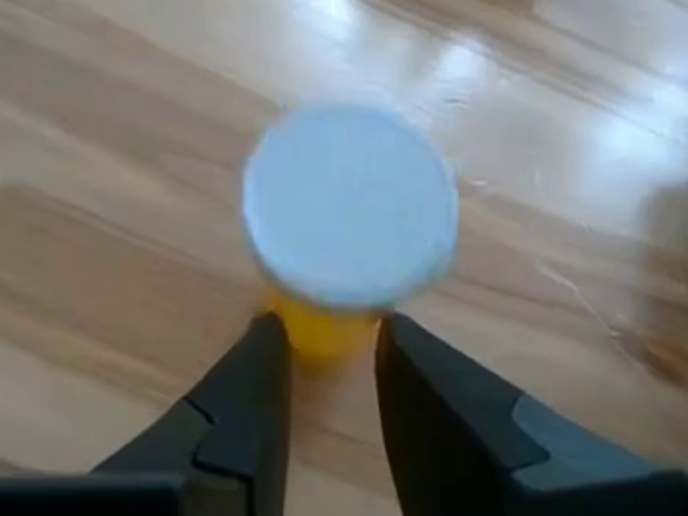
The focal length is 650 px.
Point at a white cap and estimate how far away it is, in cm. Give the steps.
Position in the image: (349, 202)
Edges: (244, 207), (457, 207)
Apparent size = 457 - 244 = 213 px
Real size ≈ 2.7 cm
Distance from the camera = focal length * real size / apparent size = 650 * 2.7 / 213 = 8.2 cm
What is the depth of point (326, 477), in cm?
12.3
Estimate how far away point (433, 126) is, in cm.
17.7
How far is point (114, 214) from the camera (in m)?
0.137
